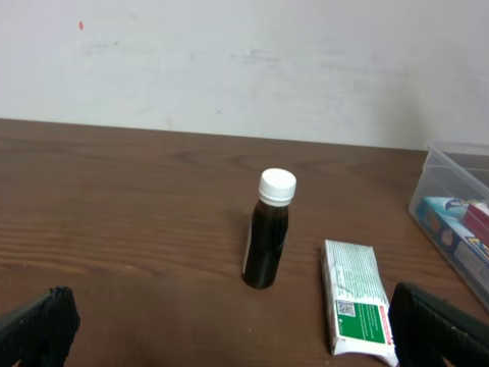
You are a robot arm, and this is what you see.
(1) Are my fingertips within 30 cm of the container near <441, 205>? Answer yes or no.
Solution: No.
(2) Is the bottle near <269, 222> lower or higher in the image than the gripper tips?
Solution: Higher.
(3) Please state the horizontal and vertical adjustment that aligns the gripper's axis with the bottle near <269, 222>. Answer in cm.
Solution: Right 3.7 cm, down 8.1 cm.
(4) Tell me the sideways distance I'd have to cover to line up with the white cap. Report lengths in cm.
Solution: Right 4.4 cm.
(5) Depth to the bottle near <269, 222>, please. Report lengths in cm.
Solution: 28.1 cm.
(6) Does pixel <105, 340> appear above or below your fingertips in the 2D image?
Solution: Below.
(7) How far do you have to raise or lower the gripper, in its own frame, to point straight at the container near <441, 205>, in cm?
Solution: Down 11.8 cm.
